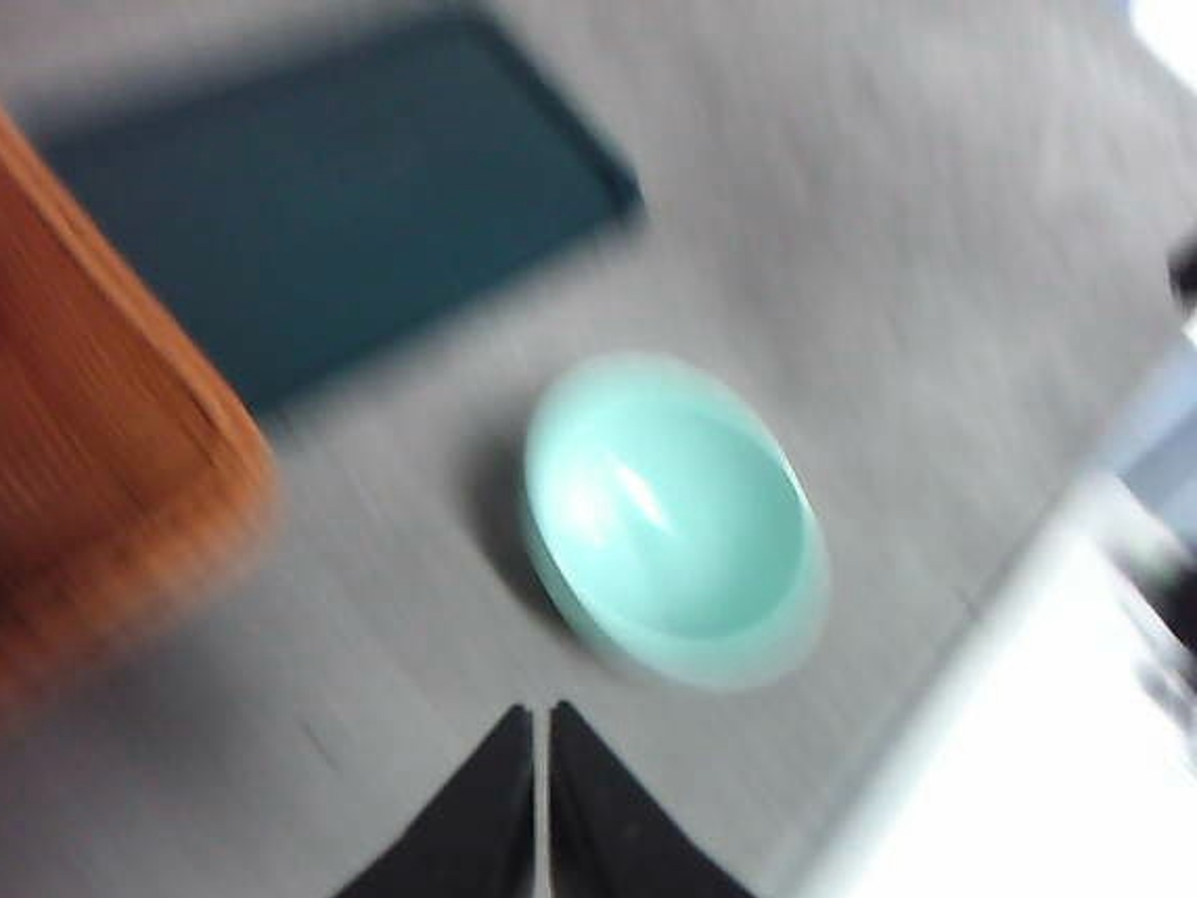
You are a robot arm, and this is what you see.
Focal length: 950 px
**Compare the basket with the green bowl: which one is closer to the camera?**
the basket

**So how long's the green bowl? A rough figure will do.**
about 17cm

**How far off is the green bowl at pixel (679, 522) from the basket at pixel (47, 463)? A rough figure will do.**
about 26cm

